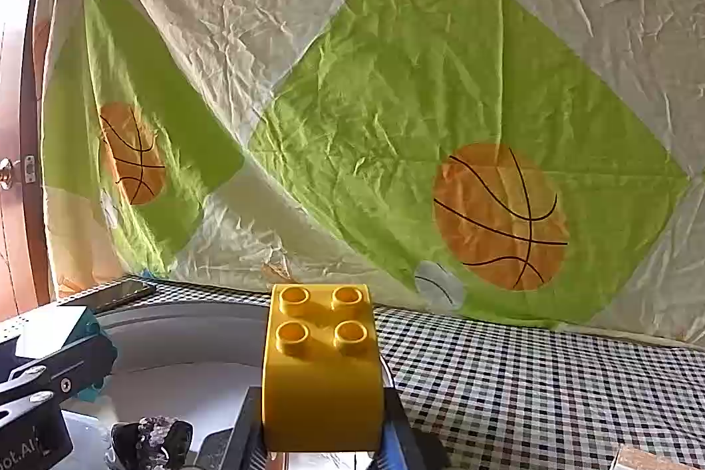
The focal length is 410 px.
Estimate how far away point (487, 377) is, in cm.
35.0
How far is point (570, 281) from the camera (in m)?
0.395
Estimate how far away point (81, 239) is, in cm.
65.5
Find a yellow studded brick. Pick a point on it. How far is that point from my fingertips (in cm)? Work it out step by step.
Where the fingertips would meet: at (322, 406), depth: about 12.9 cm
Yellow studded brick: at (320, 367), depth: about 10.7 cm
Forward = object depth - fingertip depth = 10.7 - 12.9 = -2.2 cm
Right of the fingertips: about -0.1 cm
Down from the fingertips: about -1.7 cm
Total distance = sqrt(forward^2 + right^2 + down^2) = sqrt((-2.2)^2 + (-0.1)^2 + (-1.7)^2) = 2.8 cm
